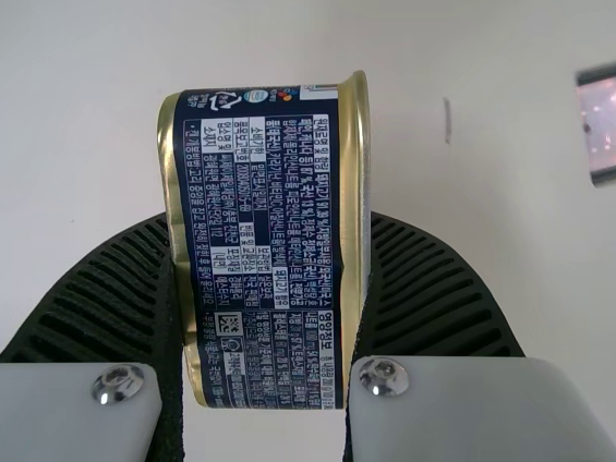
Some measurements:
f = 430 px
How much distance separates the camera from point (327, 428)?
about 25.3 centimetres
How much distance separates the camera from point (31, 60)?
about 21.6 centimetres
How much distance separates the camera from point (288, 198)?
about 9.6 centimetres
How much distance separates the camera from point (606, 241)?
about 23.7 centimetres
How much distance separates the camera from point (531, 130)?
about 22.7 centimetres
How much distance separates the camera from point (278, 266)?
about 10.0 centimetres
